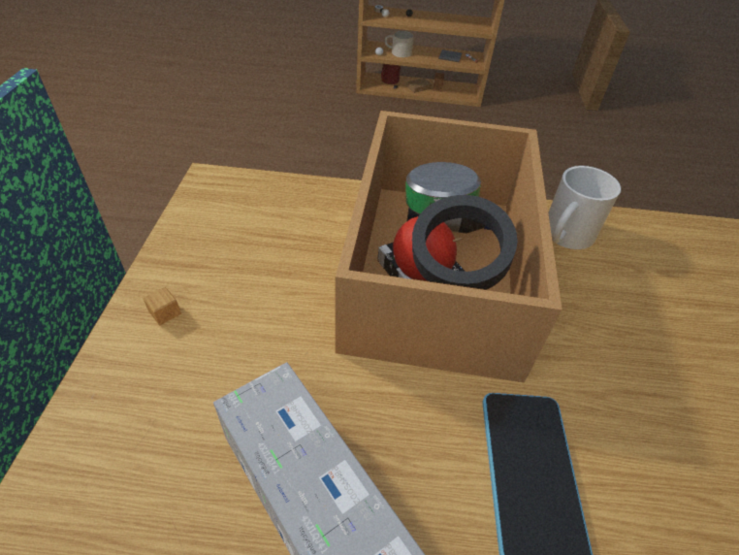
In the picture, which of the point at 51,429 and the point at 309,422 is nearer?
the point at 309,422

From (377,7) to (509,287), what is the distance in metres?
1.934

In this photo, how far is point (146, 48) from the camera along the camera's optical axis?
250.8 cm

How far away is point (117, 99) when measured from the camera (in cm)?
215.8

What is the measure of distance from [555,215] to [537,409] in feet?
0.911

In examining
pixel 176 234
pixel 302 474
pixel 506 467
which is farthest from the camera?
pixel 176 234

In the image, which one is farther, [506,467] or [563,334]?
[563,334]

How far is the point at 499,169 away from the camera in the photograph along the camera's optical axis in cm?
68.0

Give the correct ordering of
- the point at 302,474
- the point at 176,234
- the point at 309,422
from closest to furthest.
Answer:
1. the point at 302,474
2. the point at 309,422
3. the point at 176,234

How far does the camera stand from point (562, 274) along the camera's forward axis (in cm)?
63.8

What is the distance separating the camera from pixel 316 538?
0.353 meters

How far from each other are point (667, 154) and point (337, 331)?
2.084m

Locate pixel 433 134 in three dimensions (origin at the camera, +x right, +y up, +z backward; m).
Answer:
(0.084, 0.186, -0.657)

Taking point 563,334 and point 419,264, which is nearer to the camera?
point 419,264

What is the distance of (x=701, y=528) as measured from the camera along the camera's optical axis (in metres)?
0.436

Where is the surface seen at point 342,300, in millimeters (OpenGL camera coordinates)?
(-25, -21, -474)

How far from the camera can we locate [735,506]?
17.71 inches

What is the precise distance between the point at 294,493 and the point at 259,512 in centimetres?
7.7

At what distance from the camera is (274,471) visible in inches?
15.09

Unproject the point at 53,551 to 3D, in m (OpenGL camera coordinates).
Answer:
(-0.248, -0.216, -0.400)

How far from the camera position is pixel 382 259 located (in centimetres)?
61.7

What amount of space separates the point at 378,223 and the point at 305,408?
0.325 meters

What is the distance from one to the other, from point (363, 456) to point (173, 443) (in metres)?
0.174
